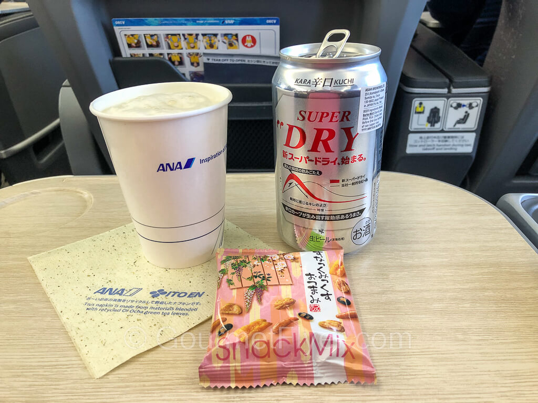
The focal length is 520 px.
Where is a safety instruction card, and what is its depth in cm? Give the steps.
Pixel: (197, 40)
Edge pixels: (118, 40), (278, 40)
Apparent size = 278 - 118 = 160 px
Actual size ≈ 13.2 cm
Distance from the camera = focal length · actual size / apparent size = 520 · 13.2 / 160 = 42.9 cm
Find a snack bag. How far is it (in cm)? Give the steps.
Pixel: (284, 321)
Edge pixels: (215, 312), (361, 333)
Apparent size = √((361 - 215)² + (333 - 312)²) = 148 px
Actual size ≈ 7.8 cm
Distance from the camera = focal length · actual size / apparent size = 520 · 7.8 / 148 = 27.4 cm
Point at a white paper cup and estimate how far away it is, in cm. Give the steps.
Pixel: (172, 172)
Edge pixels: (154, 84), (188, 266)
Apparent size = √((188 - 154)² + (266 - 84)²) = 185 px
Actual size ≈ 10.8 cm
Distance from the camera = focal length · actual size / apparent size = 520 · 10.8 / 185 = 30.4 cm
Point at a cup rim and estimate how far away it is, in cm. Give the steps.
Pixel: (164, 115)
Edge pixels: (90, 109), (231, 96)
Apparent size = √((231 - 90)² + (109 - 96)²) = 142 px
Actual size ≈ 7.6 cm
Distance from the camera = focal length · actual size / apparent size = 520 · 7.6 / 142 = 27.8 cm
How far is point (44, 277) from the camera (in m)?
0.33
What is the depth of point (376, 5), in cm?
38.7
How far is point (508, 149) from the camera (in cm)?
46.2
